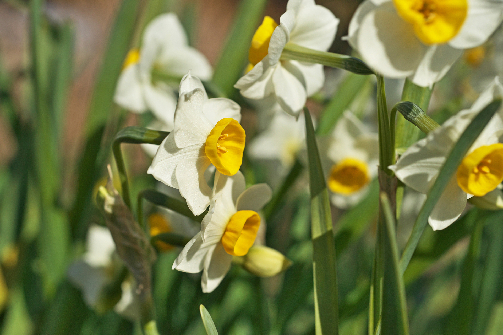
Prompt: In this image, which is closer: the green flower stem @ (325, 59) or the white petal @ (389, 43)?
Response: white petal

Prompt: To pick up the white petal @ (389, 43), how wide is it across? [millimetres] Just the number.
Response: 17

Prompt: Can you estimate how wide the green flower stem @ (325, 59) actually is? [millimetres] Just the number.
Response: 3

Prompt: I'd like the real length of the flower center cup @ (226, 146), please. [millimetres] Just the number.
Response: 15

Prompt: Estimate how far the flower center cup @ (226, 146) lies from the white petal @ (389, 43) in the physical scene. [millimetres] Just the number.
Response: 47

